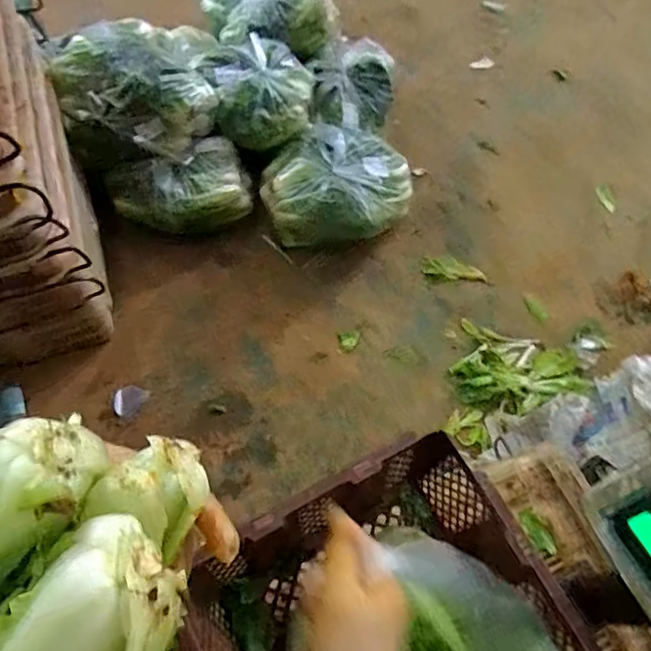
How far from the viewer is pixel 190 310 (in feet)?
4.625

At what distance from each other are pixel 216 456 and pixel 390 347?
508 mm

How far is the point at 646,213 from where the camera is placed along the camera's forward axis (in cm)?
157.3

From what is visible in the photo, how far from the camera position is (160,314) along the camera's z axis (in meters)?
1.411

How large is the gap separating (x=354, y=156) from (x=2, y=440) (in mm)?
1255

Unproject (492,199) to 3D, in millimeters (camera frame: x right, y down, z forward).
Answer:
(499, -377, 1647)

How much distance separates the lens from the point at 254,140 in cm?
144.6

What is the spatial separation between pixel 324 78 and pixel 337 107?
0.081 metres

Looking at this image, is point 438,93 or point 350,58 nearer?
point 350,58

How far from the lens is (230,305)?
141.8 cm

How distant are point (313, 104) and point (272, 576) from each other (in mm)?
1242

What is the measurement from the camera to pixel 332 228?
4.632ft

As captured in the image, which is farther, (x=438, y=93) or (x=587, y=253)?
(x=438, y=93)

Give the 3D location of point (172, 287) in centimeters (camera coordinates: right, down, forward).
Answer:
(-39.7, -9.9, 142.4)

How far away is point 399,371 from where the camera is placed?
4.604 feet

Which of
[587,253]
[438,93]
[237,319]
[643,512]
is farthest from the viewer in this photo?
[438,93]

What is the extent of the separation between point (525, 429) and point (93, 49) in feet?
4.119

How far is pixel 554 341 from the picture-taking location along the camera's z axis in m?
1.401

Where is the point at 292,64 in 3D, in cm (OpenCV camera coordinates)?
(-8.9, -70.8, 149.0)

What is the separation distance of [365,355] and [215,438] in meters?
0.436

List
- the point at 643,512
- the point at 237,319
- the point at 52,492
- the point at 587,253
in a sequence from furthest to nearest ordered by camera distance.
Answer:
the point at 587,253 > the point at 237,319 > the point at 643,512 > the point at 52,492

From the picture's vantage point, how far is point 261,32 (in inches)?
61.68
